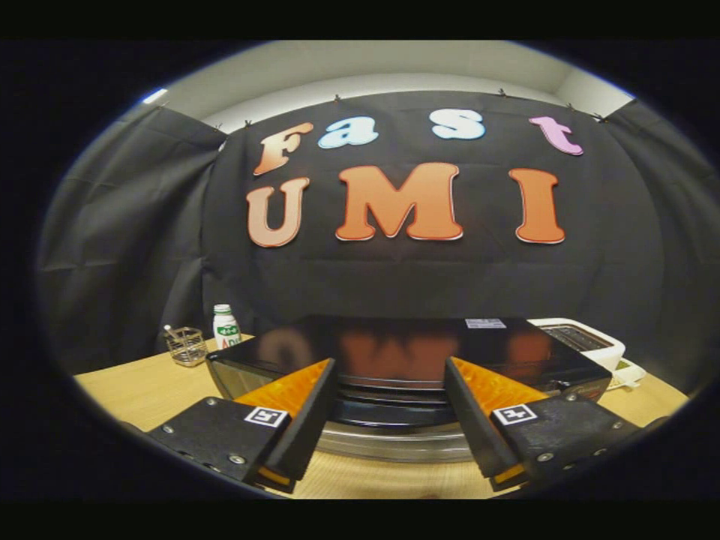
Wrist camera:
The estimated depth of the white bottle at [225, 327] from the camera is 43.9cm.
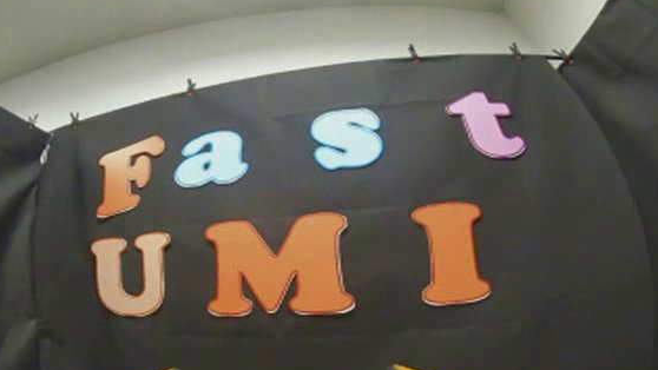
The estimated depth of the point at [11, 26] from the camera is 170.4cm.
